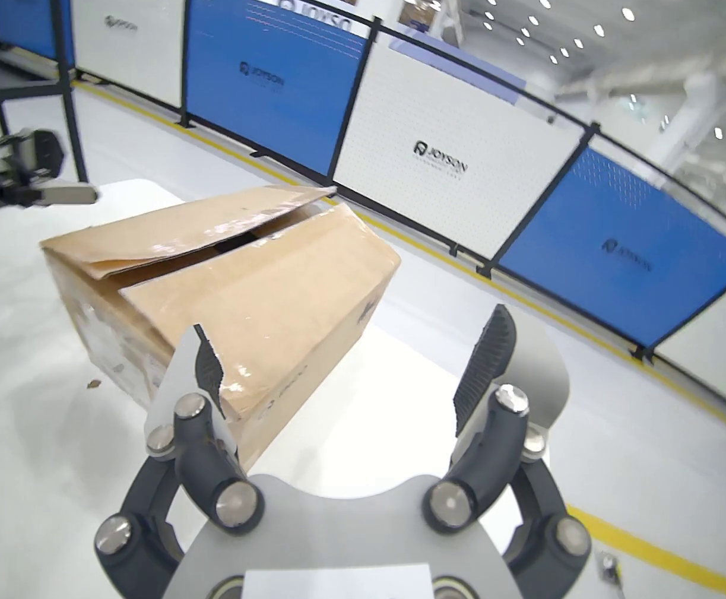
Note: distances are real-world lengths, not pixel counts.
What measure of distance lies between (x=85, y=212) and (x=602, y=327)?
119.56 inches

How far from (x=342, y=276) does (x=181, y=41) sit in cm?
277.8

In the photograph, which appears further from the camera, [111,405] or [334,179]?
[334,179]

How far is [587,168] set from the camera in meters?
1.75

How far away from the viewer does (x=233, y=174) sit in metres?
2.00

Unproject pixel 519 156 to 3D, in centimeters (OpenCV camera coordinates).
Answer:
(101.9, -92.1, 184.6)

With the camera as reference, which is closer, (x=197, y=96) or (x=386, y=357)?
(x=386, y=357)

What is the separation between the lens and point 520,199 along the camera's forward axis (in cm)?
198.6

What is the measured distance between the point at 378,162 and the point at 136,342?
2.21 metres

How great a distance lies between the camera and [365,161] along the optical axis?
7.150ft

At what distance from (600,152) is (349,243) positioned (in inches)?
84.02

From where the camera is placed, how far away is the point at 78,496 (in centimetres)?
25.2

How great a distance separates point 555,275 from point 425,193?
116.5cm

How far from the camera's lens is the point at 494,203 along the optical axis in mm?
2055

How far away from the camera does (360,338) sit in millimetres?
501

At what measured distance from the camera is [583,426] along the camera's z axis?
4.747 ft

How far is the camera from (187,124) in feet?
7.56

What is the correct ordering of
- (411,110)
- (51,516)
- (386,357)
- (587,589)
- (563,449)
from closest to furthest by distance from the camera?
(51,516), (386,357), (587,589), (563,449), (411,110)

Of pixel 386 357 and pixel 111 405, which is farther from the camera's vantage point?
pixel 386 357

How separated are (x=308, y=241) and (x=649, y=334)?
2.89 meters

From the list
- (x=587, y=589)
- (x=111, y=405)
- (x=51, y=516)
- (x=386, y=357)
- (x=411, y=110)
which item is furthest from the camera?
(x=411, y=110)

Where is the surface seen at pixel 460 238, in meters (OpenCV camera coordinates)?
(0.762, -0.452, 2.278)

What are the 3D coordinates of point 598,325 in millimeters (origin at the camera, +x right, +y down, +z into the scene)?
(1883, 224, 2289)
